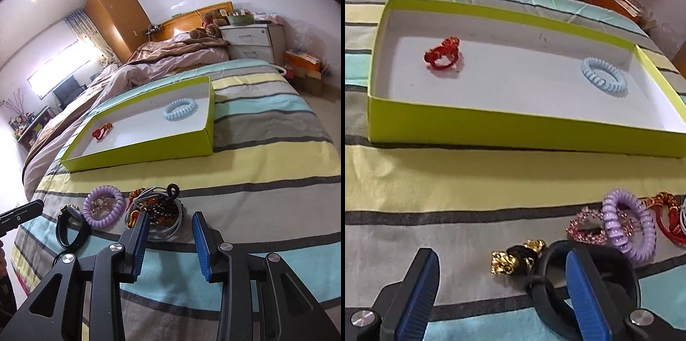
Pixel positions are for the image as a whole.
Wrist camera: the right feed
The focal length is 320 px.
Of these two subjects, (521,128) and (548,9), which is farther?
(548,9)

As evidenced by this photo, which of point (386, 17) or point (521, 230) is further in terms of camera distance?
point (386, 17)

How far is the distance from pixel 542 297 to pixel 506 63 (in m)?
0.206

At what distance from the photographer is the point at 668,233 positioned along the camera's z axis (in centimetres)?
21.4

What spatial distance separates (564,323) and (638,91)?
0.277 metres

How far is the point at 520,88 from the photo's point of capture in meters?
0.260

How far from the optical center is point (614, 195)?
199mm

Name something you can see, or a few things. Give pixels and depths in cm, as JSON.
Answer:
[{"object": "lime-green shallow cardboard tray", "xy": [530, 132], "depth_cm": 20.6}]

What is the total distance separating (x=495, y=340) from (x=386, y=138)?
0.418 feet

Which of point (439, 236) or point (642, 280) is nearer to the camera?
point (439, 236)

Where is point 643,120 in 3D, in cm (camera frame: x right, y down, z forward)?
(12.7, -4.9, 29.9)

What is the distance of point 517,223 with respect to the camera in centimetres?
18.3

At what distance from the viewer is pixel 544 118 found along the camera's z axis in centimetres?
19.7

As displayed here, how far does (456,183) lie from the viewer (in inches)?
7.28

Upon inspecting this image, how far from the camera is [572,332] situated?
0.462 ft

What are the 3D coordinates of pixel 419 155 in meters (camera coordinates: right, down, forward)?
(-0.057, -0.009, 0.188)

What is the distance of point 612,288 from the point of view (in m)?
0.091

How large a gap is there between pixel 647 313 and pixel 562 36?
0.993 feet
